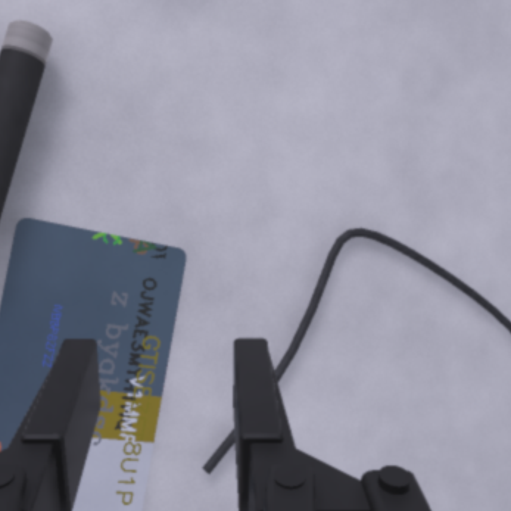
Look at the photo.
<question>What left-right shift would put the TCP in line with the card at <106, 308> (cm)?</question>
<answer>Left by 2.3 cm</answer>
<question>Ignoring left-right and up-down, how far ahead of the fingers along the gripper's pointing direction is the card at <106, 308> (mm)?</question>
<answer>62 mm</answer>
